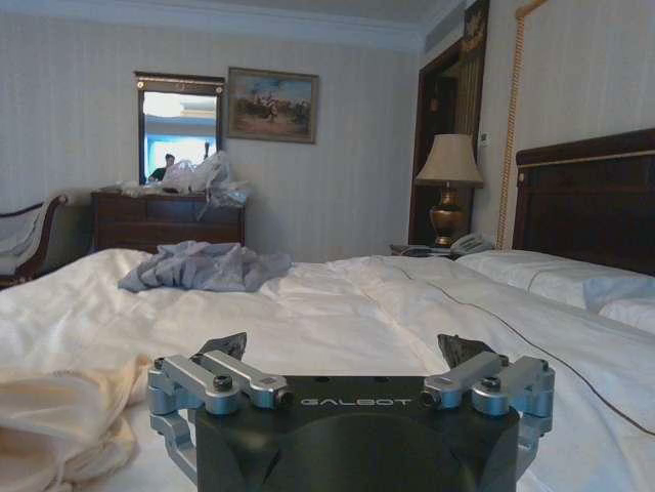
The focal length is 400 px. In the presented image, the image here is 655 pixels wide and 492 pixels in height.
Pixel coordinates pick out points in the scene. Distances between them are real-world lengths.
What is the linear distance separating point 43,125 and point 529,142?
12.187ft

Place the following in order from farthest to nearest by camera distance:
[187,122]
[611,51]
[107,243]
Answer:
[187,122] → [107,243] → [611,51]

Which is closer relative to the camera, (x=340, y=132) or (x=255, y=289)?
(x=255, y=289)

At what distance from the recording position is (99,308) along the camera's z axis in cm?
96.7

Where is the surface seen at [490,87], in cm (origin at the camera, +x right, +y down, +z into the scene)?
(107.6, -102.6, 254.6)

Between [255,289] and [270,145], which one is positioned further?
[270,145]

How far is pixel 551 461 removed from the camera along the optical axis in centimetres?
44.7

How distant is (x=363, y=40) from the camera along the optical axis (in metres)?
3.654

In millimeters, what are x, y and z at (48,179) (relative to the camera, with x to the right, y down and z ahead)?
(-2357, -590, 3431)

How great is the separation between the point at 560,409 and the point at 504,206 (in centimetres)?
204.9

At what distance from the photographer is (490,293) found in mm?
1022

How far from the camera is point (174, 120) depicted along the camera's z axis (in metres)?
3.484

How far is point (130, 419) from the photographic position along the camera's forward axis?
1.615 feet

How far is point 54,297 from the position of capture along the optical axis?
1042mm

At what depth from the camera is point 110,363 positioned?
689 millimetres

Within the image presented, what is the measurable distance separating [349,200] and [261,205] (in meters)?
0.833

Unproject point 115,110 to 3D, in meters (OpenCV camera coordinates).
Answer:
(-1.783, -1.190, 3.434)

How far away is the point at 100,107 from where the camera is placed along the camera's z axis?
3.414 metres

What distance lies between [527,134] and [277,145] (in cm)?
216.6

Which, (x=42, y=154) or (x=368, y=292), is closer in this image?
(x=368, y=292)

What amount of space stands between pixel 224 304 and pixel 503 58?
232.8 centimetres

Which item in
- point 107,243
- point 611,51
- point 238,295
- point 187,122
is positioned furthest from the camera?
point 187,122

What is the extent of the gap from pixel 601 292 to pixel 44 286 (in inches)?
67.48
